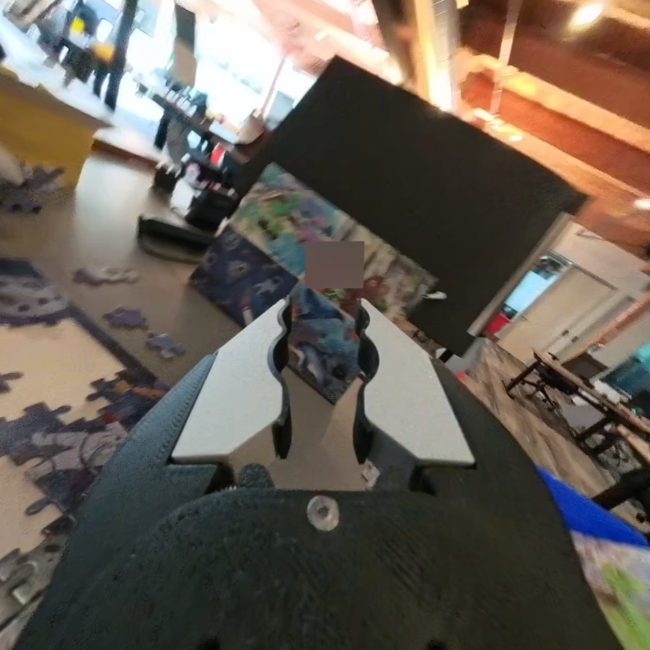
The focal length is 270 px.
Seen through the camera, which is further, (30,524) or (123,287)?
(123,287)

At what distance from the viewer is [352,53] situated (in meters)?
4.61

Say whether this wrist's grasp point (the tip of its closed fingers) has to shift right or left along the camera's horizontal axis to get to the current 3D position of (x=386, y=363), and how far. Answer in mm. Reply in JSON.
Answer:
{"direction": "right", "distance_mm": 20}

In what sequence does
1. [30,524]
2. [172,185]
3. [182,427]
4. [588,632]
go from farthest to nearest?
[172,185], [30,524], [182,427], [588,632]

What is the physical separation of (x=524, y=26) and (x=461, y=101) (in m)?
1.12

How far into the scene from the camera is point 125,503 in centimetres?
5.5

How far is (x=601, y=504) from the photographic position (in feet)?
5.68

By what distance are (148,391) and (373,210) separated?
1.192 feet

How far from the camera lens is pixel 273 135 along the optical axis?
1.490ft

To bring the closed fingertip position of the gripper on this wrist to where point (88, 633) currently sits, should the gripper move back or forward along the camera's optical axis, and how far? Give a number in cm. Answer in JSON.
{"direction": "back", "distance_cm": 11.5}

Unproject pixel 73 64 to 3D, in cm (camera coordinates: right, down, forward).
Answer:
(-272.1, -281.6, 295.2)

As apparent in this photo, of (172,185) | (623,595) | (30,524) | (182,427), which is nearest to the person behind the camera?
(182,427)

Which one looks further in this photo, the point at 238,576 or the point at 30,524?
the point at 30,524

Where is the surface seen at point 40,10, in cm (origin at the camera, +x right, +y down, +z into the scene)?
(-75.9, -84.0, 72.8)

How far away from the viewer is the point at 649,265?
4.71 m

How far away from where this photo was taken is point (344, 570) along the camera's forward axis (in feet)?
0.14

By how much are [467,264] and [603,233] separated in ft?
22.00

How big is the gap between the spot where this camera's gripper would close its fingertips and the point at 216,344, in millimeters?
247

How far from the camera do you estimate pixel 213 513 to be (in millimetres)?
50

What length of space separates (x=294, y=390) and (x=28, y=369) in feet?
0.82

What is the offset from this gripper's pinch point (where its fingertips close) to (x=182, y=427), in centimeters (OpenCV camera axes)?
(-3.6, 4.0, -8.3)

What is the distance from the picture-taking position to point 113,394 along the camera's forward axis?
23.3 centimetres

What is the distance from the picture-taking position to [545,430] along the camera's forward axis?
323.0cm

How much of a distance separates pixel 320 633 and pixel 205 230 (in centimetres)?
71.5

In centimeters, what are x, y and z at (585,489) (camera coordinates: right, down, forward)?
(233.6, 147.4, 244.6)

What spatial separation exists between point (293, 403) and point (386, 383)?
27.9 cm

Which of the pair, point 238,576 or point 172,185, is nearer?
point 238,576
